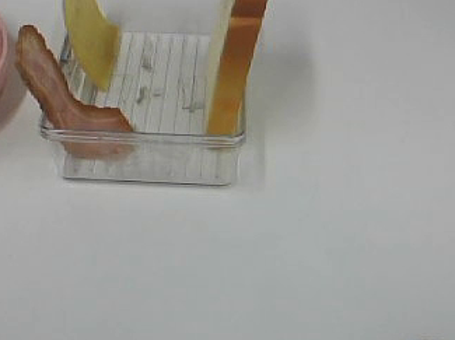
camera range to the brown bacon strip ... 43.7cm
